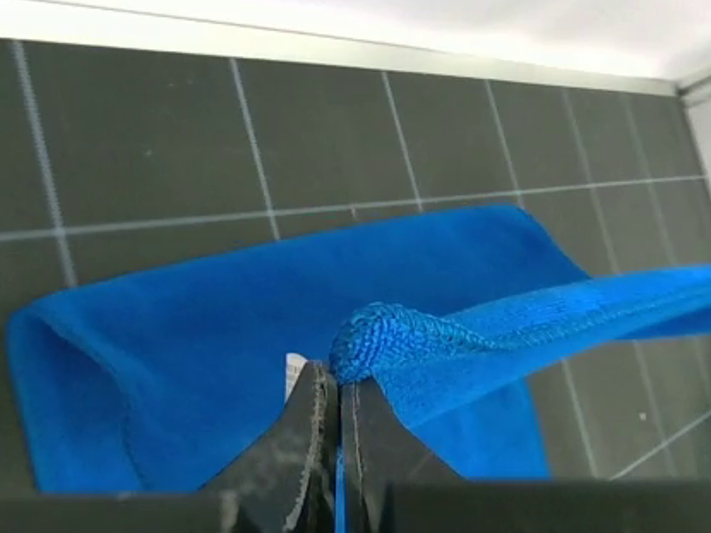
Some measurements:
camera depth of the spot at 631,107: 63.6 centimeters
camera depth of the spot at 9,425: 24.1 centimeters
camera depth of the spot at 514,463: 40.2 centimeters
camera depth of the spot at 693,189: 68.2 centimeters
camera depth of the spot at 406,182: 41.1 centimeters
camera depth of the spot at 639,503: 3.3 centimeters
